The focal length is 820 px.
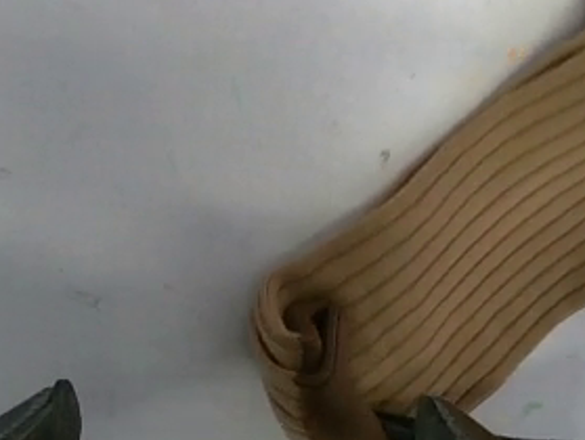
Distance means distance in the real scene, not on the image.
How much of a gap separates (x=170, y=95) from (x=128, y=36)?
14 millimetres

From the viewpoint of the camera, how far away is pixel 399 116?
0.198 meters

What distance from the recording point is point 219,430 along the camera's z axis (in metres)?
0.197

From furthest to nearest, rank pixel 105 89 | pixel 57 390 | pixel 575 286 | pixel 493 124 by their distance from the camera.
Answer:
1. pixel 575 286
2. pixel 493 124
3. pixel 105 89
4. pixel 57 390

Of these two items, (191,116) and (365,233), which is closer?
(191,116)

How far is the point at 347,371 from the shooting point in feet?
0.659

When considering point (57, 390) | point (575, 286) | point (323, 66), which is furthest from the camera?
point (575, 286)

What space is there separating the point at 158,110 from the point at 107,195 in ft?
0.066

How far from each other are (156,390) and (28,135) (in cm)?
6.5

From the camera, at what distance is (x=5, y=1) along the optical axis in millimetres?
150

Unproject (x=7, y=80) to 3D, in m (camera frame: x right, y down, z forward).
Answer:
(-0.053, -0.025, 0.154)

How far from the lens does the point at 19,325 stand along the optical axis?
166 mm

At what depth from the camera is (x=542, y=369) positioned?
248 millimetres

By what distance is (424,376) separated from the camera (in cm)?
21.6

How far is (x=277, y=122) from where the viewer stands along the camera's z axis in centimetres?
18.3

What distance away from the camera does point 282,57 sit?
0.180 meters

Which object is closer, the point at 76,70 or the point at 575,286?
the point at 76,70

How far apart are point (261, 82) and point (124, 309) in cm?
5.7

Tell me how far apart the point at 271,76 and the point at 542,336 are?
114 mm

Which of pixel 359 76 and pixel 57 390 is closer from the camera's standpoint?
pixel 57 390

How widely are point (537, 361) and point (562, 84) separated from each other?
0.275ft

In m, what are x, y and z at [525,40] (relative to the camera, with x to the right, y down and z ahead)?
(0.058, -0.044, 0.211)

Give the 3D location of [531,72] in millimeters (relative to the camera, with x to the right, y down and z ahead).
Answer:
(60, -36, 211)
